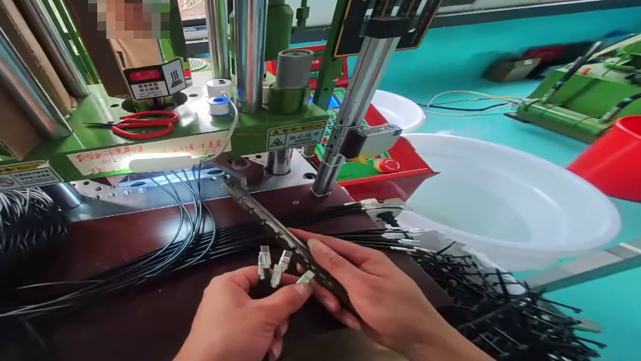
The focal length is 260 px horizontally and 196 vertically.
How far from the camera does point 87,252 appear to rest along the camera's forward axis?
28.3cm

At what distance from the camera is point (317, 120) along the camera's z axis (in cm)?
36.5

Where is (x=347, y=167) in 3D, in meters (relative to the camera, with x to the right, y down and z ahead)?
(0.048, -0.036, 0.595)

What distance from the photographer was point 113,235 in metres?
0.313

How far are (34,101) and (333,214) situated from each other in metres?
0.426

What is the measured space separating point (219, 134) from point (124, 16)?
21.0 centimetres

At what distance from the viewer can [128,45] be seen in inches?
8.79

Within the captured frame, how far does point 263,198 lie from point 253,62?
0.866 feet

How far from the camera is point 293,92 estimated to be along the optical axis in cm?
32.4

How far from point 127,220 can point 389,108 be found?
51.50 inches

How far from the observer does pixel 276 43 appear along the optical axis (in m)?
0.339

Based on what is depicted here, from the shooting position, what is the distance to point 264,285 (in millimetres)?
275

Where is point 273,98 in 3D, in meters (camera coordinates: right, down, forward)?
(-0.053, -0.136, 0.328)

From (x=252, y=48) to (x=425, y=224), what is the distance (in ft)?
2.462

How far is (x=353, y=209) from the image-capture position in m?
0.436

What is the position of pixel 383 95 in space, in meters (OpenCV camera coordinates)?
(0.278, -0.522, 1.380)

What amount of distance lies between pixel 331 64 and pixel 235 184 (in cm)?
22.7

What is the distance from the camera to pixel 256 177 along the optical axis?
44.4cm
